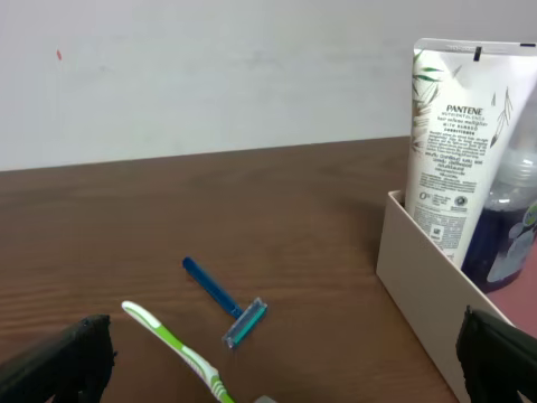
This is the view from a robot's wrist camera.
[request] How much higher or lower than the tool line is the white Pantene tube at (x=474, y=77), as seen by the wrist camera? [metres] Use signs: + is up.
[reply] +0.043
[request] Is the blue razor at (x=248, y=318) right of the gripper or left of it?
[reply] left
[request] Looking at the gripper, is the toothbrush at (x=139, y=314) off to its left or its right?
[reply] left
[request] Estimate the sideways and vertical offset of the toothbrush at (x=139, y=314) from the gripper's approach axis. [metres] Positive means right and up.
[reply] -0.118, -0.147
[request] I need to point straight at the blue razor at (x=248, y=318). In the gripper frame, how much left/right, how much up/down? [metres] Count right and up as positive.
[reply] -0.025, -0.148
